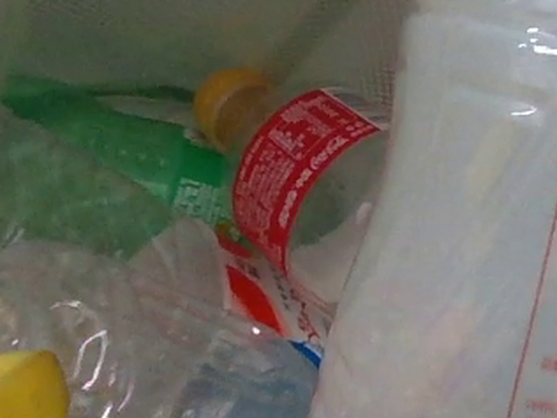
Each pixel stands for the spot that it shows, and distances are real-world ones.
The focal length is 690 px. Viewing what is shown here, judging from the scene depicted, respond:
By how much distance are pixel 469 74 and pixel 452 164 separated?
0.038 feet

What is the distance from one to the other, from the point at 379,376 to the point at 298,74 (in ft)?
0.510

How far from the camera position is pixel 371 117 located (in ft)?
0.635

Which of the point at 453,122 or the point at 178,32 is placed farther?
the point at 178,32

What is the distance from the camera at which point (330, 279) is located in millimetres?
191

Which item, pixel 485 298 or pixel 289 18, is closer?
pixel 485 298

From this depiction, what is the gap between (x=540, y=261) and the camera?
82mm

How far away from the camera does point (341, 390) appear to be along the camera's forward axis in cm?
9.8

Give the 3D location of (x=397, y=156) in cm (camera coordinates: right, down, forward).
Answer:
(1.7, -0.7, 9.5)

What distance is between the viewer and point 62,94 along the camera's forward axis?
0.897 ft

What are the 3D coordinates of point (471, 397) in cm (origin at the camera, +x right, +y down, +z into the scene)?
(2.4, 2.3, 8.6)

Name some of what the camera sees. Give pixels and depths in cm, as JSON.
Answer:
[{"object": "white bottle", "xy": [554, 196], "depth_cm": 8.0}]

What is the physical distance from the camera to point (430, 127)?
3.49 inches

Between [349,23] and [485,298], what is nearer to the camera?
[485,298]

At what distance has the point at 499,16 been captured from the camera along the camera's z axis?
0.081m

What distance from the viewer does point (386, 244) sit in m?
0.094
